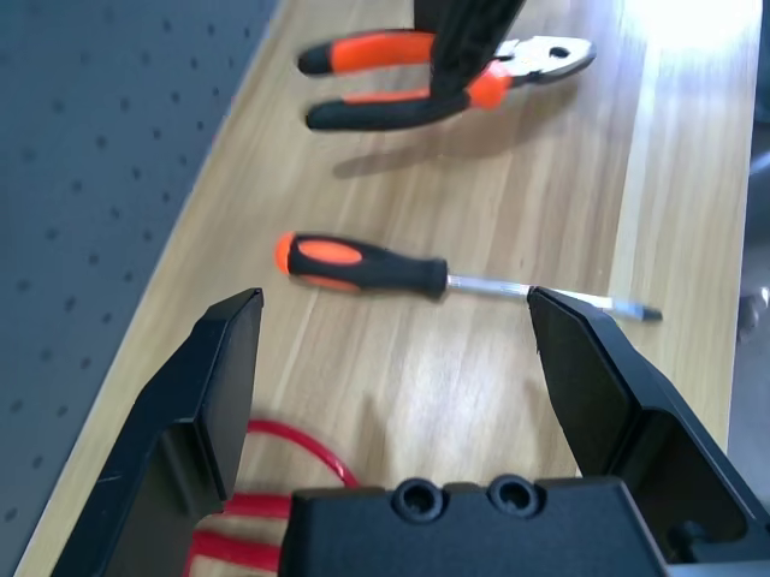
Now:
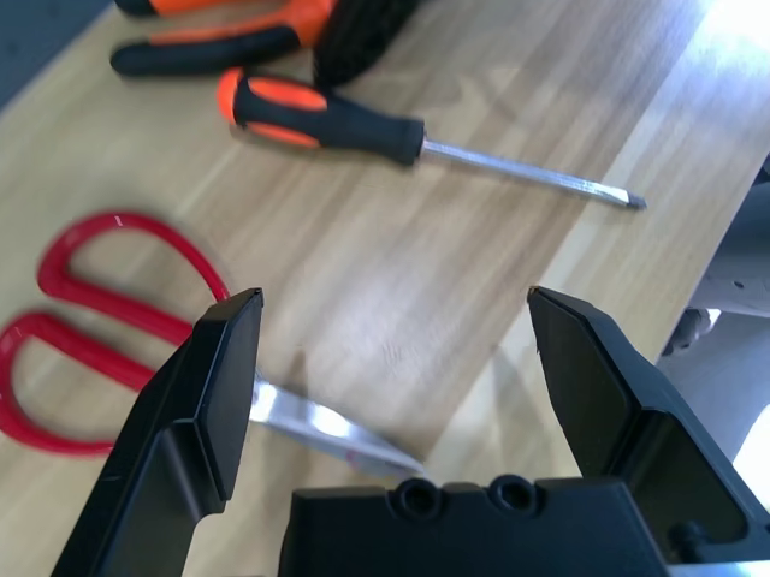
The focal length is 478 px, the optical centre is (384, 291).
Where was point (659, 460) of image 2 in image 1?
on the gripper
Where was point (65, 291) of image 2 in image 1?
hidden
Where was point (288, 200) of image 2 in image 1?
[349, 361]
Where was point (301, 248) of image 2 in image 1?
[376, 401]
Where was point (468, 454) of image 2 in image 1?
hidden
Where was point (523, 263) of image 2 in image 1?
hidden
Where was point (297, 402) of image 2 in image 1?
hidden
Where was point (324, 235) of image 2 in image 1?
[391, 382]
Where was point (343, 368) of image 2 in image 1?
hidden
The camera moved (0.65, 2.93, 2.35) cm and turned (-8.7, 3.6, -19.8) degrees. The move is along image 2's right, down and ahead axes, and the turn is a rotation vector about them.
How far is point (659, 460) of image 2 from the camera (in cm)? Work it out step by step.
Match in image 1: it moves with the camera, so can't triangulate
Depth by eye ≈ 8.2 cm
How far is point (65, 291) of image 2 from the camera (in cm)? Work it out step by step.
Match in image 1: hidden, so can't triangulate
Depth by eye ≈ 19.0 cm
